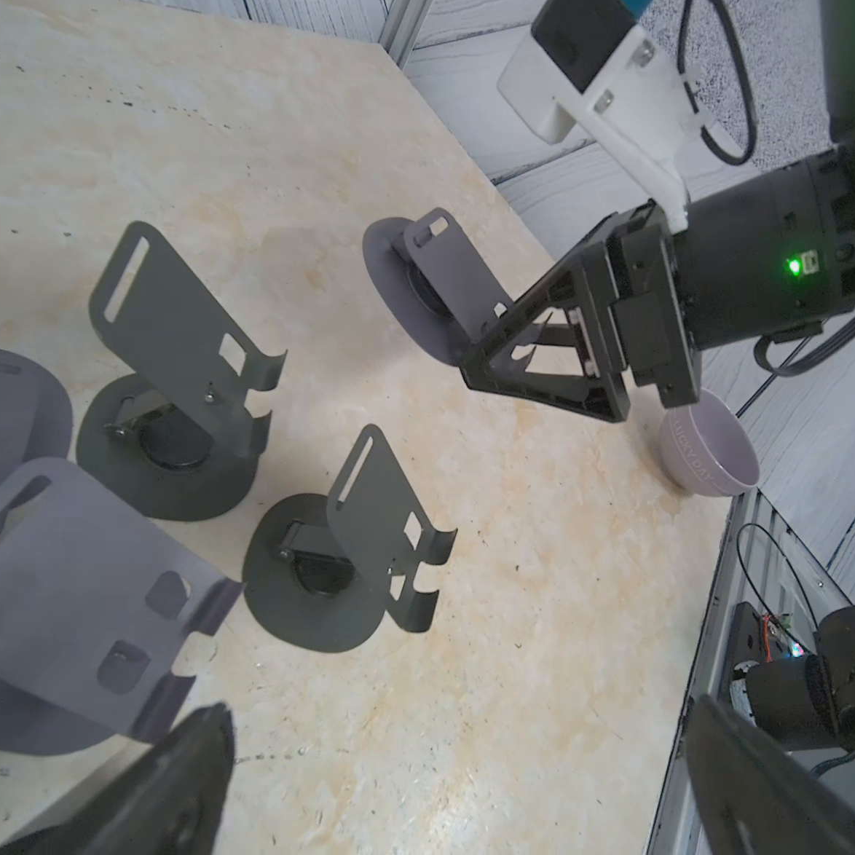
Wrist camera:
Input: How far ahead of the fingertips, along the gripper's axis, is the black stand seen at (298,577)?
[1] 8.5 in
[2] 5.5 in
[3] 3.6 in
[4] 13.0 in
Output: 2
Input: Please report the left/right offset of the black stand seen at (298,577) from the gripper.
[1] right 3.2 in
[2] left 3.2 in
Output: 2
